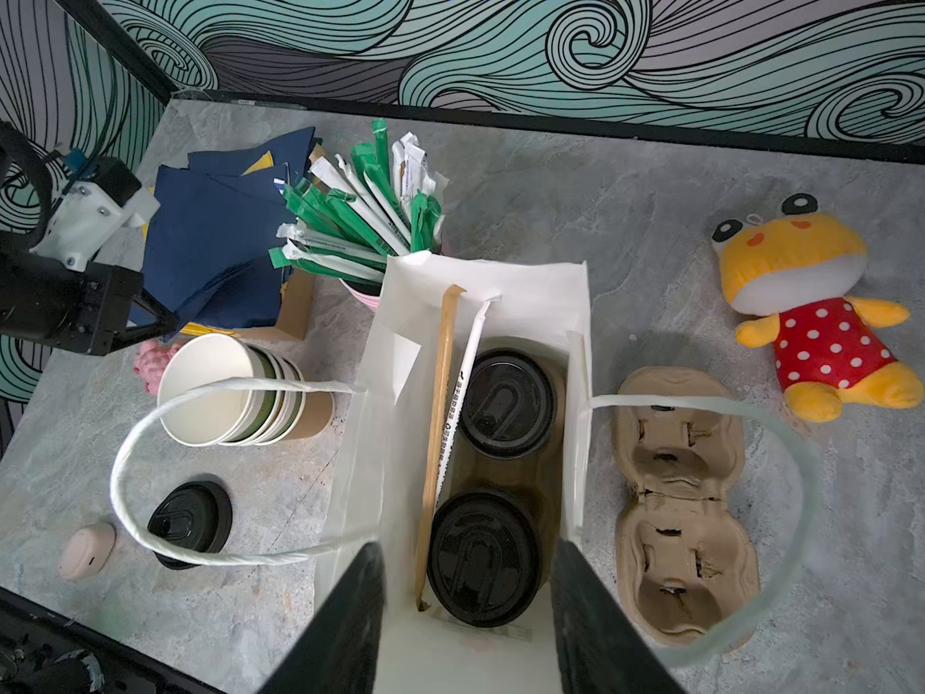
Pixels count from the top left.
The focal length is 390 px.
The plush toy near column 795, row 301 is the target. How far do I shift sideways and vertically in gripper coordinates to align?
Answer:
right by 319 mm, down by 48 mm
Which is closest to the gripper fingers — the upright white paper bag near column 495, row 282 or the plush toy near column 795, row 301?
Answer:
upright white paper bag
